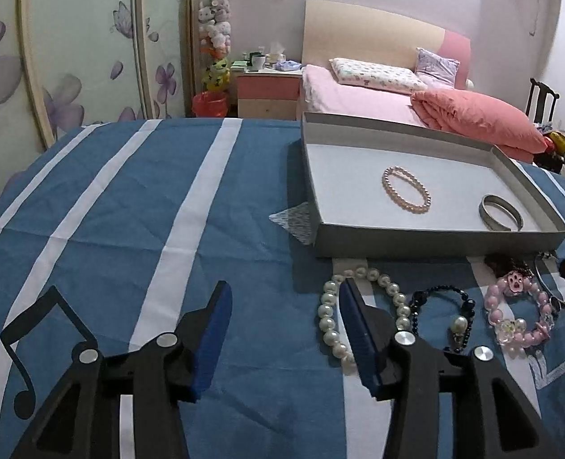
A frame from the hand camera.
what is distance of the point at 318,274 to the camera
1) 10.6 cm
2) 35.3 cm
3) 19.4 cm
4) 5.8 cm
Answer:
3)
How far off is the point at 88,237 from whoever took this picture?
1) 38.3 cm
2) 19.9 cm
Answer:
2)
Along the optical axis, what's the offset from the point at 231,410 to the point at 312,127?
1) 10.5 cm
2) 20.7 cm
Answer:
2)
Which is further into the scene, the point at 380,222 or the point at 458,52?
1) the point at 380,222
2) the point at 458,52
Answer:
2)
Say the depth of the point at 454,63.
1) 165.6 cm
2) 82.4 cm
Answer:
1)
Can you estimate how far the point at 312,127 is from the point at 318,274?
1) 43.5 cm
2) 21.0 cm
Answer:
2)
